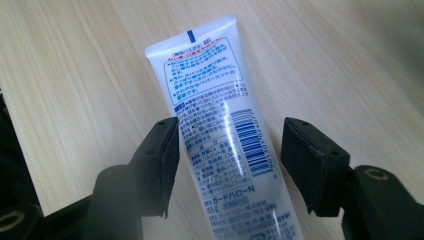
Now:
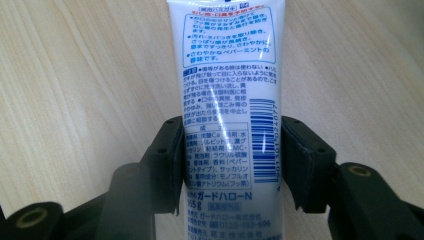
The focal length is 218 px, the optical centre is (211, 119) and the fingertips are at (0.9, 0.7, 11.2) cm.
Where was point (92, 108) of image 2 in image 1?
[117, 124]
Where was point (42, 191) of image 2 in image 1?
[75, 195]
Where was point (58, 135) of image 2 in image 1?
[89, 147]
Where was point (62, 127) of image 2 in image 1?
[92, 140]
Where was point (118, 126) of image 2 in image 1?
[138, 139]
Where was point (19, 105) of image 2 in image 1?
[58, 122]
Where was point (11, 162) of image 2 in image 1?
[50, 170]
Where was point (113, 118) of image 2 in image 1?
[134, 132]
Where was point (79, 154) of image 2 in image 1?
[106, 163]
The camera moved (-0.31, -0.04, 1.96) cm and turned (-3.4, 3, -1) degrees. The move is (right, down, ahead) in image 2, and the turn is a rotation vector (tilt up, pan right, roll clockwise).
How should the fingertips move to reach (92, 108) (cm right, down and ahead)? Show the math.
Same point in image 1: (117, 124)
Lens distortion: small
With the camera's turn undone = (117, 124) rotated by (3.4, -3, 1) degrees = (103, 109)
Parallax in x = 103 - 92 = 11 px
Pixels from centre = 103 - 211 = -108 px
Depth = (focal length * move right - pixels from centre * move ahead) / parallax = (218 * (-0.31) - (-108) * 1.96) / 11 = (-67.58 - (-211.68)) / 11 = 144.1 / 11 = 13.1 cm
Right of the camera = (x - centre x) * depth / focal length = (92 - 211) * 13.1 / 218 = -7.2 cm
Down from the camera = (y - centre y) * depth / focal length = (108 - 119) * 13.1 / 218 = -0.7 cm
Offset = (right, down, depth) - fingertips = (-7.2, -0.7, 13.1) - (0.9, 0.7, 11.2) = (-8.1, -1.4, 1.9) cm
Would the fingertips close on that exact spot? no
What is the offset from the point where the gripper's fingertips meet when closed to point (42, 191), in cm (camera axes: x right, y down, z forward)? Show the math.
Same point in image 1: (75, 195)
Lens distortion: small
With the camera's turn undone = (75, 195) rotated by (3.4, -3, 1) degrees = (60, 181)
Parallax in x = 60 - 42 = 18 px
Pixels from centre = 60 - 211 = -151 px
Depth = (focal length * move right - pixels from centre * move ahead) / parallax = (218 * (-0.31) - (-151) * 1.96) / 18 = (-67.58 - (-295.96)) / 18 = 228.38 / 18 = 12.7 cm
Right of the camera ~ -10.0 cm
Down from the camera ~ 4.2 cm
Offset = (right, down, depth) - fingertips = (-10.0, 4.2, 12.7) - (0.9, 0.7, 11.2) = (-10.9, 3.5, 1.5) cm
Would the fingertips close on that exact spot? no
